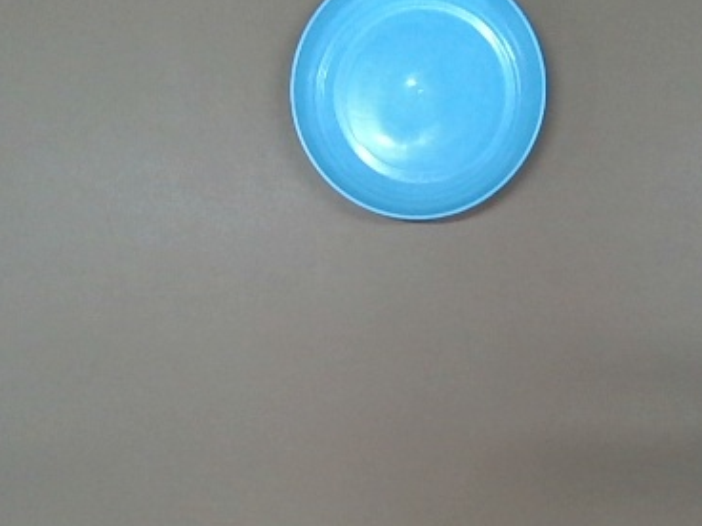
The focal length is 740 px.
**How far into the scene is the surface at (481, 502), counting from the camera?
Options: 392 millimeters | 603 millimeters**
603 millimeters

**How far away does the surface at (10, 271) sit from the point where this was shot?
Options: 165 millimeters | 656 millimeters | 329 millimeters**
656 millimeters

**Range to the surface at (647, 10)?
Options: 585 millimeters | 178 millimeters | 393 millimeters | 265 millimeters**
585 millimeters

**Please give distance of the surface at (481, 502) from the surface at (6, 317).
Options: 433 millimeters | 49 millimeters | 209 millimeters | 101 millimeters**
433 millimeters

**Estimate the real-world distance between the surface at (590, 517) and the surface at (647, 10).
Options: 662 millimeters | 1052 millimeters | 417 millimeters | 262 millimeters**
417 millimeters

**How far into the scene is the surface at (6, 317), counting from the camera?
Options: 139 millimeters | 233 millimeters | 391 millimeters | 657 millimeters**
657 millimeters

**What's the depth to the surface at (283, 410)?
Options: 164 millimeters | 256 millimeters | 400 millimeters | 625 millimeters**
625 millimeters

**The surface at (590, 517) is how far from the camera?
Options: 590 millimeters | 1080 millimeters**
590 millimeters

